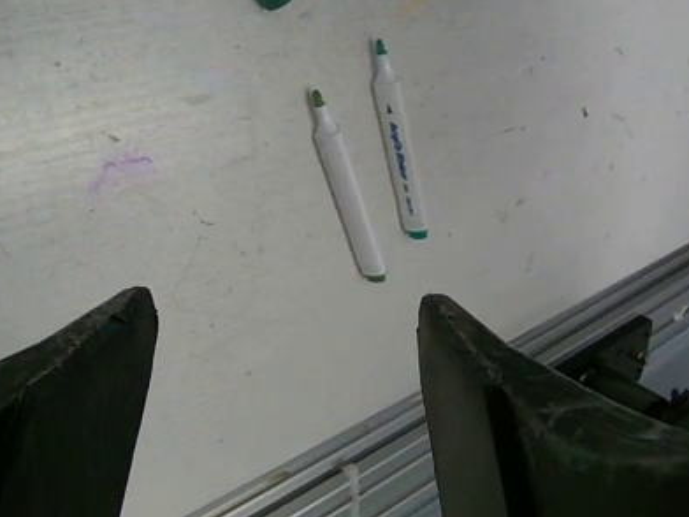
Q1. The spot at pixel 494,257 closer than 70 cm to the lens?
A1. Yes.

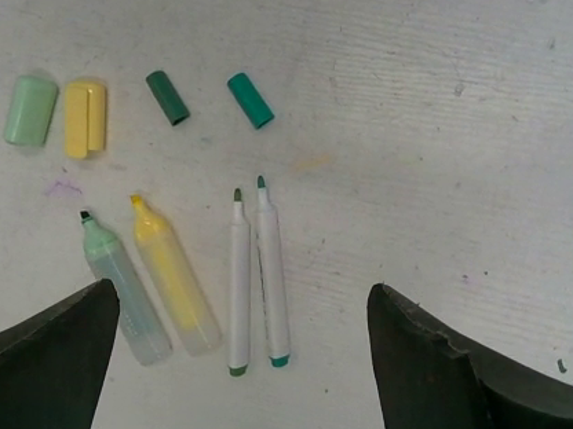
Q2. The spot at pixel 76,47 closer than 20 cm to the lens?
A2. No.

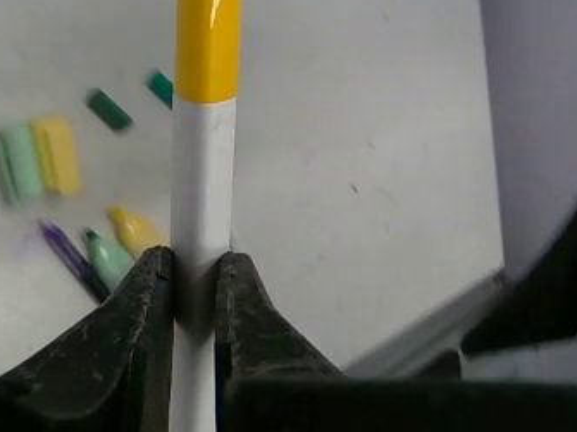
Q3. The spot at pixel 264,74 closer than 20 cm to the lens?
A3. No.

